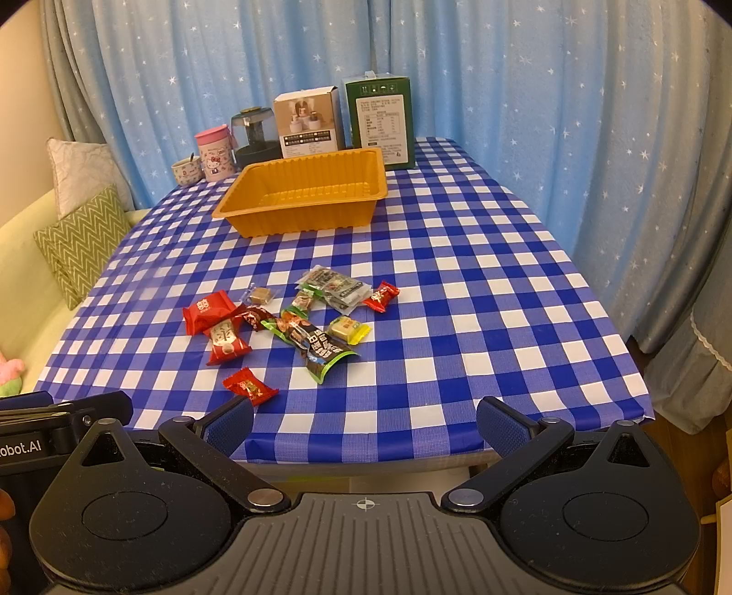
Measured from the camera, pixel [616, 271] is 95.9 cm away.
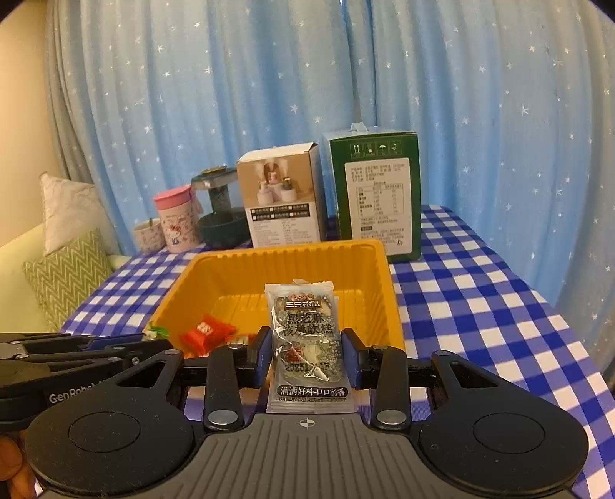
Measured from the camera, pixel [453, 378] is 7.0 cm away.
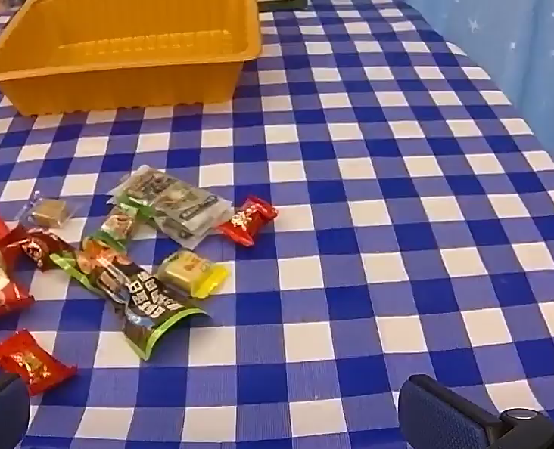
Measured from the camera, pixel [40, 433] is 26.6 cm away.
